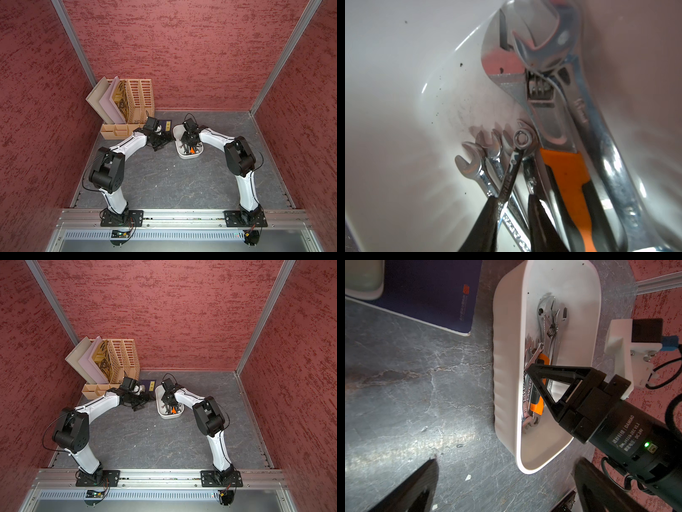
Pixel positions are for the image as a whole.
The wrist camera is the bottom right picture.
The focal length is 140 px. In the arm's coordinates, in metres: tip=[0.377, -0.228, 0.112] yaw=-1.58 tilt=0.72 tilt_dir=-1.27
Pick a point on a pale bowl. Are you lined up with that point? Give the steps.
Pale bowl: at (353, 277)
Going straight down, the gripper lands at: (452, 411)
Offset right in the image ≈ -0.057 m
Offset up in the image ≈ 0.103 m
Image right, in the arm's axes = (cos(yaw), sin(yaw)) = (cos(-1.58), sin(-1.58)) = (-0.009, -1.000)
Image up, in the arm's axes = (-sin(yaw), cos(yaw)) = (1.000, -0.009)
Move = offset right · image right + offset up · image up = -0.057 · (-0.009, -1.000) + 0.103 · (1.000, -0.009) = (0.104, 0.056) m
New position = tip + move = (0.377, -0.228) + (0.104, 0.056) = (0.481, -0.172) m
Distance to move = √(0.104² + 0.056²) = 0.118 m
Lined up (within 0.02 m)? 0.118 ≥ 0.02, so no
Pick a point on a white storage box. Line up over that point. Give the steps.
White storage box: at (502, 369)
Going straight down, the gripper lands at: (452, 411)
Offset right in the image ≈ 0.050 m
Offset up in the image ≈ 0.046 m
Image right, in the arm's axes = (cos(yaw), sin(yaw)) = (cos(-1.58), sin(-1.58)) = (-0.009, -1.000)
Image up, in the arm's axes = (-sin(yaw), cos(yaw)) = (1.000, -0.009)
Move = offset right · image right + offset up · image up = 0.050 · (-0.009, -1.000) + 0.046 · (1.000, -0.009) = (0.046, -0.050) m
New position = tip + move = (0.377, -0.228) + (0.046, -0.050) = (0.423, -0.278) m
Distance to move = √(0.046² + (-0.050)²) = 0.068 m
Lined up already (within 0.02 m)? 0.068 ≥ 0.02, so no
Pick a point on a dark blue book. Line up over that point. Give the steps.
Dark blue book: at (428, 293)
Going straight down, the gripper lands at: (452, 411)
Offset right in the image ≈ -0.015 m
Offset up in the image ≈ 0.113 m
Image right, in the arm's axes = (cos(yaw), sin(yaw)) = (cos(-1.58), sin(-1.58)) = (-0.009, -1.000)
Image up, in the arm's axes = (-sin(yaw), cos(yaw)) = (1.000, -0.009)
Move = offset right · image right + offset up · image up = -0.015 · (-0.009, -1.000) + 0.113 · (1.000, -0.009) = (0.113, 0.014) m
New position = tip + move = (0.377, -0.228) + (0.113, 0.014) = (0.490, -0.214) m
Distance to move = √(0.113² + 0.014²) = 0.114 m
Lined up already (within 0.02 m)? 0.114 ≥ 0.02, so no
